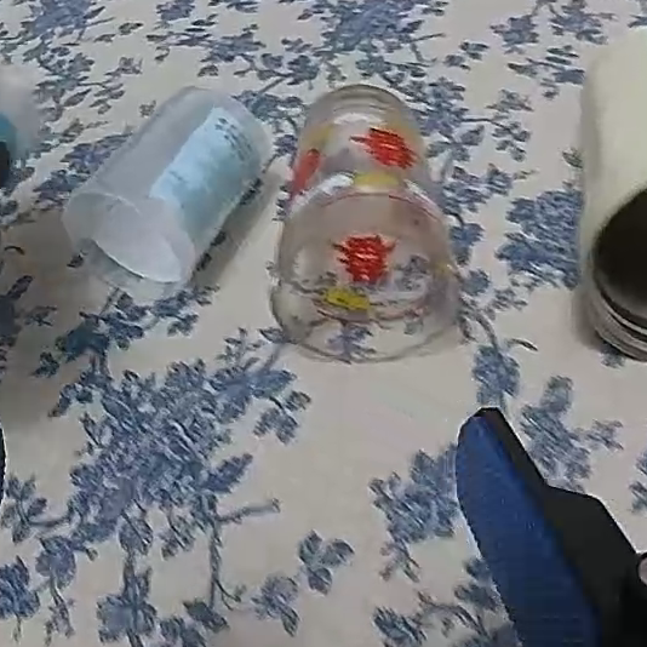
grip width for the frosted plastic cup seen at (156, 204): 5 centimetres.
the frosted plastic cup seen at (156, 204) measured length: 10 centimetres.
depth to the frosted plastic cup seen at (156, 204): 28 centimetres.
